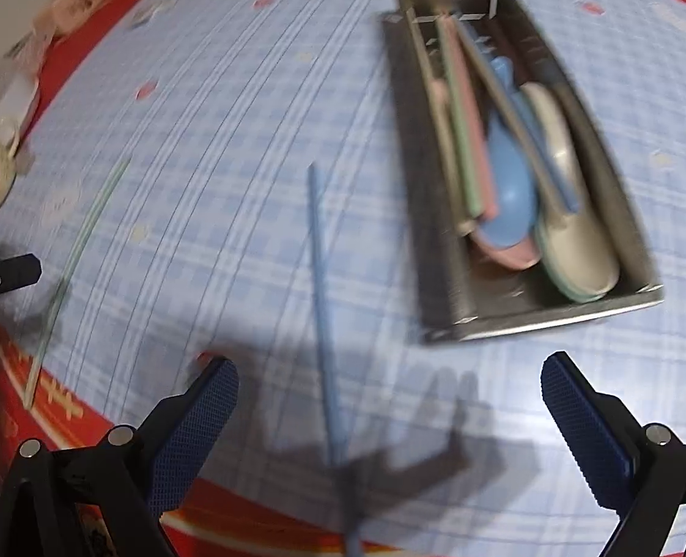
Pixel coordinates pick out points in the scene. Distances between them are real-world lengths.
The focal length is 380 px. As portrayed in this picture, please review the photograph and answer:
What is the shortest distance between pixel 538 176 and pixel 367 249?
0.323 feet

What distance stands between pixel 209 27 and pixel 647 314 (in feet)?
1.542

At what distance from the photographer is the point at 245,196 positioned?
22.9 centimetres

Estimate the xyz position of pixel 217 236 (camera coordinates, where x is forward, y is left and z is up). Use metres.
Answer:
(0.223, 0.078, 0.024)

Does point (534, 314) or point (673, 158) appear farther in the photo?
point (673, 158)

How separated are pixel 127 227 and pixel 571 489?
0.319 meters

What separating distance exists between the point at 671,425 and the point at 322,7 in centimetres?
43.6

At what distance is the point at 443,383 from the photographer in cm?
16.9

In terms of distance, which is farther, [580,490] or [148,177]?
[148,177]

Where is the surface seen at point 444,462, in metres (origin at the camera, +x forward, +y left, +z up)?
(0.155, -0.045, -0.086)

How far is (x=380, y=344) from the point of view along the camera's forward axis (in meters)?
0.181

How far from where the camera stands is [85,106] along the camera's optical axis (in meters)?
0.334

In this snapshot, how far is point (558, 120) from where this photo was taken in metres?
0.174

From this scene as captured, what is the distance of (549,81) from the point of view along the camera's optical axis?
0.608 feet

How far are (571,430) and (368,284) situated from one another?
0.126 meters

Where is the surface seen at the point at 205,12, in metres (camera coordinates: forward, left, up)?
(0.350, 0.178, 0.313)

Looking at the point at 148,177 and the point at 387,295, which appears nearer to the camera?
the point at 387,295

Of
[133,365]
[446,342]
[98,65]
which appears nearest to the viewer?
[446,342]

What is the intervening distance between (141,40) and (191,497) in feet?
1.633

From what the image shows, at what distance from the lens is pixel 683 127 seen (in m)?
0.182

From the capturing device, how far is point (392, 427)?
0.166 m

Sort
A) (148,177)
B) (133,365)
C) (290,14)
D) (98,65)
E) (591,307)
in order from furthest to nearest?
(98,65) → (290,14) → (148,177) → (133,365) → (591,307)

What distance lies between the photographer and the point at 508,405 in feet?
0.518
